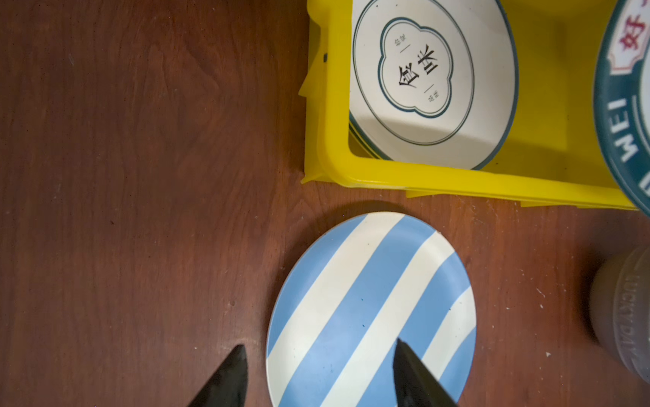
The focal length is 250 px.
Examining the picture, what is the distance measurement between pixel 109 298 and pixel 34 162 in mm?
92

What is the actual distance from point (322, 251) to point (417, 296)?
0.11m

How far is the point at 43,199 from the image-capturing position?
0.16 meters

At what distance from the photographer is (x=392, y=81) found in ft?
0.73

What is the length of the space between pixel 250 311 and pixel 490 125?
0.877ft

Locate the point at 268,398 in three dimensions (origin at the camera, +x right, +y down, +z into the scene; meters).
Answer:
(-0.045, 0.145, 0.200)

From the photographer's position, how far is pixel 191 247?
0.18 meters

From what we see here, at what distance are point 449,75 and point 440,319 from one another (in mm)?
217

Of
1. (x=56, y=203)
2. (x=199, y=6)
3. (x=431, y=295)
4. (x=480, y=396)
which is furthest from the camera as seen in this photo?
(x=480, y=396)

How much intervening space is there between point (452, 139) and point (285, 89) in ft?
0.51

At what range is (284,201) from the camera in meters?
0.21

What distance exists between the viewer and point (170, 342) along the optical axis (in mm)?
178

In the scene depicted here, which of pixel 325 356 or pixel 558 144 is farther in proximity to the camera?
pixel 558 144

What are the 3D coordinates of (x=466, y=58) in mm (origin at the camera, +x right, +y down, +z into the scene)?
(134, -128, 246)

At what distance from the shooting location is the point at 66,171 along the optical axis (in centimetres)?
16.4

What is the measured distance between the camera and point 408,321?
0.24 meters

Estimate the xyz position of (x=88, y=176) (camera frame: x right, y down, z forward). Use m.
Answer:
(-0.157, -0.017, 0.168)

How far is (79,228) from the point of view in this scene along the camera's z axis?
0.539 feet

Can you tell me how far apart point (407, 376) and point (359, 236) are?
0.15 metres

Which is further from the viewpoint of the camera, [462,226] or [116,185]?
[462,226]

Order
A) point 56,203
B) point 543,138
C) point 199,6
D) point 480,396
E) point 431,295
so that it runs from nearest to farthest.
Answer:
point 56,203 → point 199,6 → point 431,295 → point 480,396 → point 543,138

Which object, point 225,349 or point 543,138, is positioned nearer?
point 225,349

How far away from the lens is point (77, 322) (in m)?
0.16
